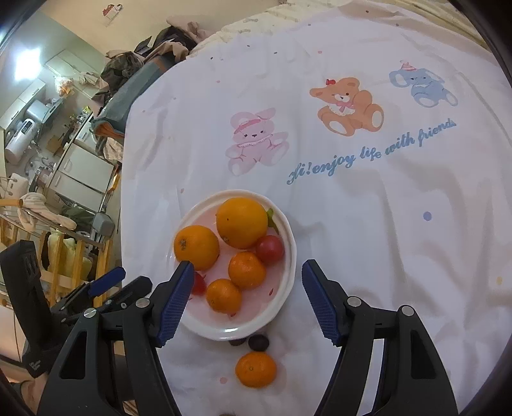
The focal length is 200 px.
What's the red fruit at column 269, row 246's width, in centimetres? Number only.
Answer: 3.1
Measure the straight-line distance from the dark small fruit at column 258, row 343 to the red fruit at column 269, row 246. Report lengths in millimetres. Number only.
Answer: 113
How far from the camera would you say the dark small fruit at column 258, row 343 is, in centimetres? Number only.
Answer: 18.7
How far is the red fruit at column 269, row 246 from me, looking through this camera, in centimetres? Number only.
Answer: 20.7
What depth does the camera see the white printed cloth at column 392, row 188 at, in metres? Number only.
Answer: 0.174
